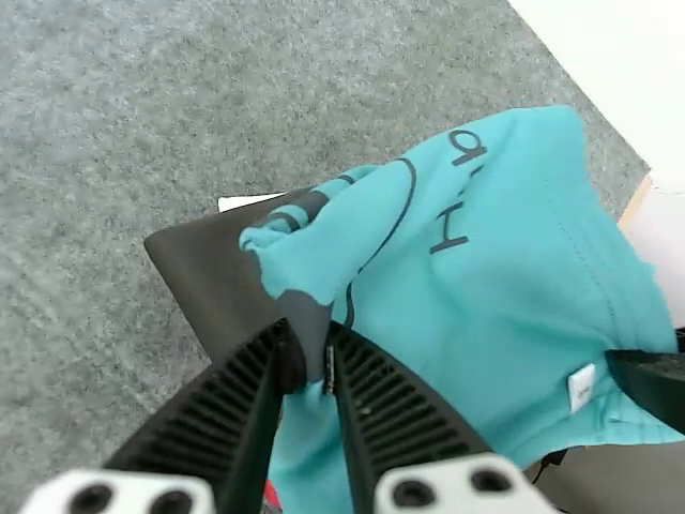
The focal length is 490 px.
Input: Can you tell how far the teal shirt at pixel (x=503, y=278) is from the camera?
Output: 6.6 inches
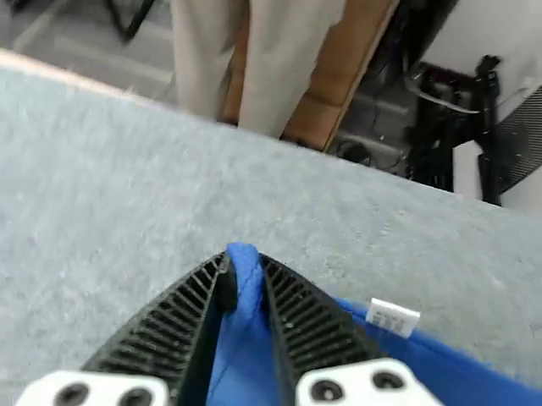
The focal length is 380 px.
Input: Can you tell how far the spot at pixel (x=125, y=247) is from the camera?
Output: 16.5 inches
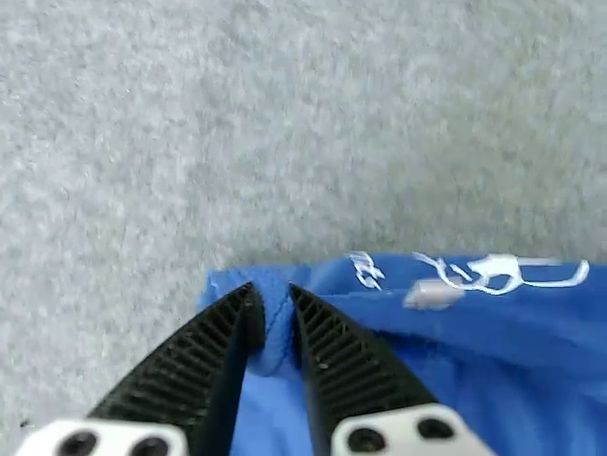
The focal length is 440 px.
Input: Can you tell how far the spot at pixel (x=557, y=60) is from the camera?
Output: 10.8 inches
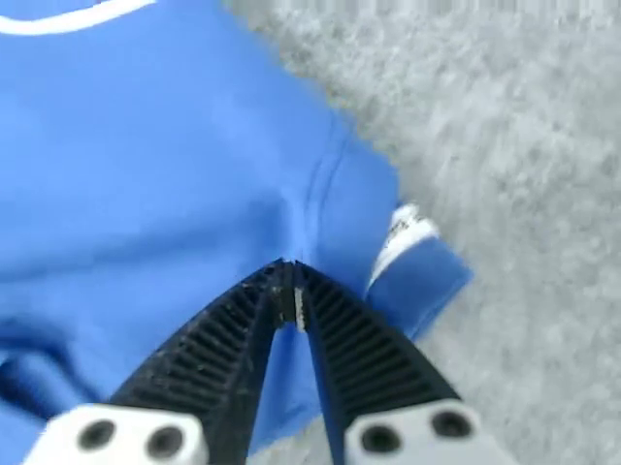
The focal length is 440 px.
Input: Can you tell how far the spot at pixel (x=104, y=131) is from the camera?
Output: 4.9 inches
